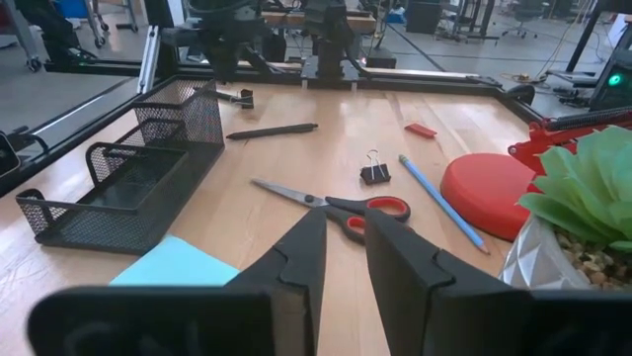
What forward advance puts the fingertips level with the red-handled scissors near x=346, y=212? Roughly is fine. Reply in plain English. The red-handled scissors near x=346, y=212 lie ahead of the gripper tips, along the gripper axis, by 20 centimetres.
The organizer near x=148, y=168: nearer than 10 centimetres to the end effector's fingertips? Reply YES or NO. NO
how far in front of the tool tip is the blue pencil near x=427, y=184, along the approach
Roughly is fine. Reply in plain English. In the gripper's forward direction, the gap from the tips to the blue pencil near x=427, y=184 measures 26 centimetres.
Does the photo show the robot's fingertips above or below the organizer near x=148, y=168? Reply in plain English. The robot's fingertips appear below the organizer near x=148, y=168 in the photo.
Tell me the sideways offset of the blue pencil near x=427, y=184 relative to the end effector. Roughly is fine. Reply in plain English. In the left-right direction, the blue pencil near x=427, y=184 is displaced from the claw by 12 centimetres right.
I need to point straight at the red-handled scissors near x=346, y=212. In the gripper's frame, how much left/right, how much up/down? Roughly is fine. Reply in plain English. In the tool frame, pointing the fingers straight at the red-handled scissors near x=346, y=212 calls for a shift of 2 centimetres right and 9 centimetres down.
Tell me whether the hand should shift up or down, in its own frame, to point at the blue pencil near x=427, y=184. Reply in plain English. In the end effector's frame, pointing straight at the blue pencil near x=427, y=184 requires the gripper to move down.
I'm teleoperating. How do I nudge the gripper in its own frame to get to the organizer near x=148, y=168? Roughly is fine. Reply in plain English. In gripper coordinates, the offset from the fingertips to the organizer near x=148, y=168 is 19 centimetres left, 6 centimetres down and 23 centimetres forward.
